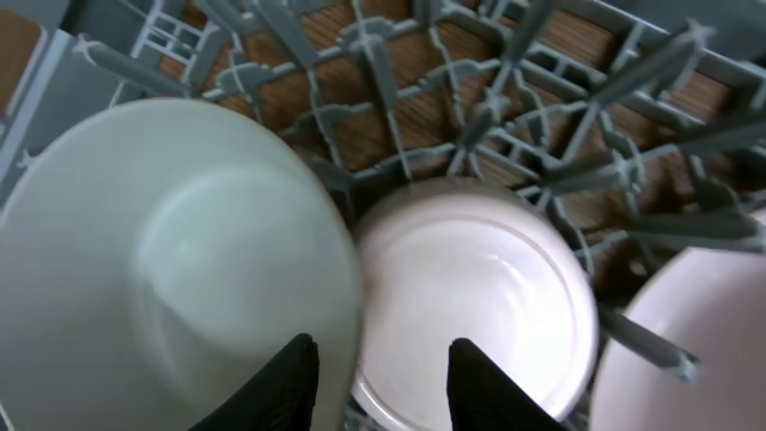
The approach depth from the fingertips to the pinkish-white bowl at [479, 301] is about 4.3cm.
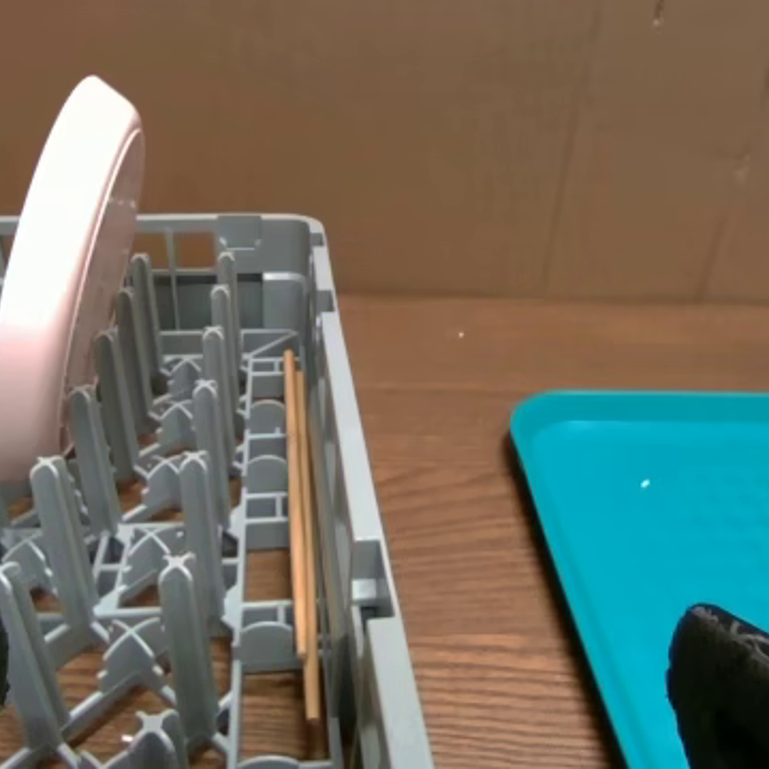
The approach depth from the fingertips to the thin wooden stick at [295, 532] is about 18.3cm.
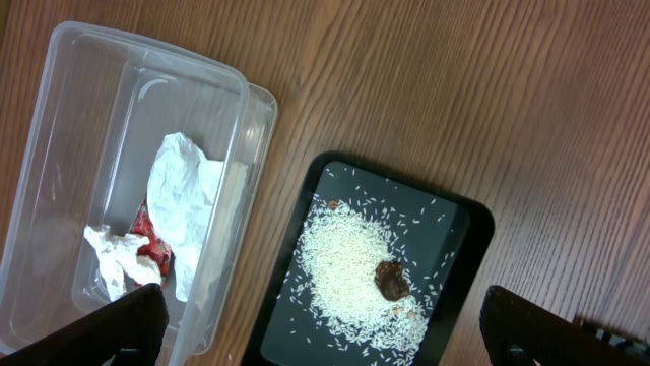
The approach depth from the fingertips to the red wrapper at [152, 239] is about 23.1cm.
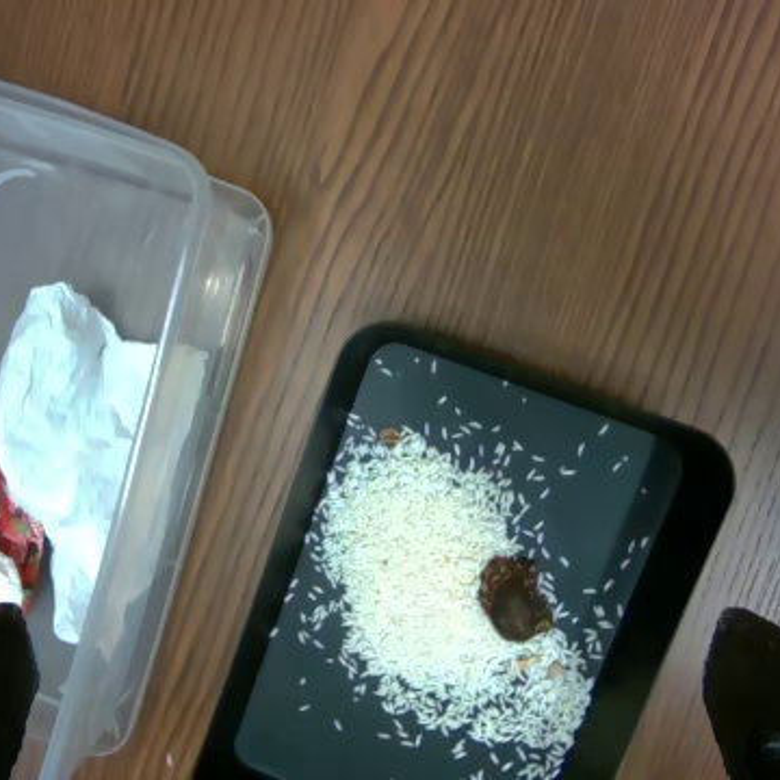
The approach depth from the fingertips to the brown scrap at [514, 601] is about 20.9cm.
